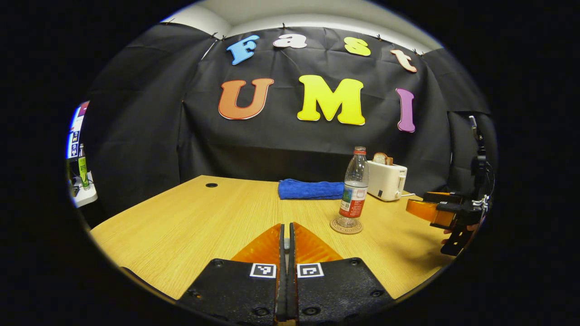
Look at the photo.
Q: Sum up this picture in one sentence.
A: It's a fisheye shot from a gripper facing a wooden tabletop with a few household items, in front of a black curtain with colorful letters.
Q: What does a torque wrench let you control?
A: How tightly a fastener is turned
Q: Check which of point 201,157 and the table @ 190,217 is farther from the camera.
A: point 201,157
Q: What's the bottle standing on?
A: The bottle is on a round brown coaster.
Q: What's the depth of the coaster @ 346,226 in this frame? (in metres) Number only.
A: 0.30
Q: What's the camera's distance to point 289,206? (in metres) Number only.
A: 0.42
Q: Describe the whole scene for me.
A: A fisheye view looks past a gripper's orange and black fingers onto a light wood table holding a bottle, a folded blue cloth and a white toaster. Behind it, colorful letters are mounted on a black cloth backdrop. Another orange and black gripper-like device is visible at the right.
